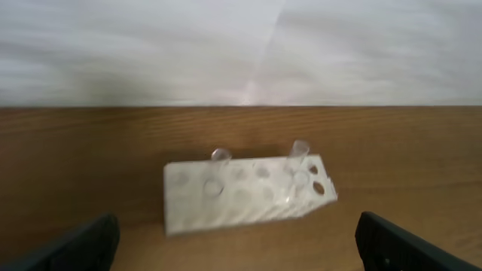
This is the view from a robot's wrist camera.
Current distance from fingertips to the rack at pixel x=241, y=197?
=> 6.2in.
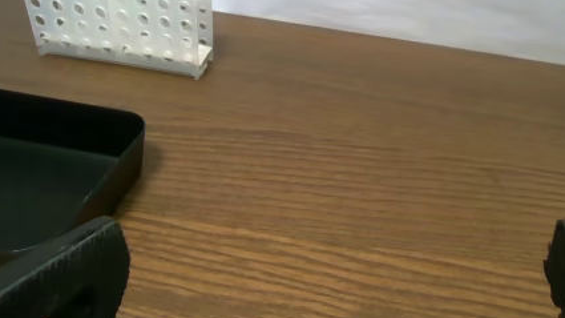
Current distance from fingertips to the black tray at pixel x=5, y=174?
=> 12.9in.
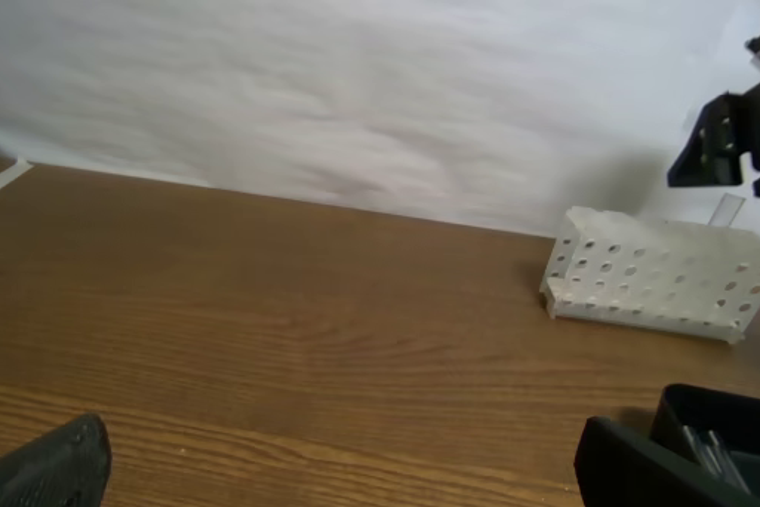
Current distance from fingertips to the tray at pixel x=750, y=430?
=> 14.5in.
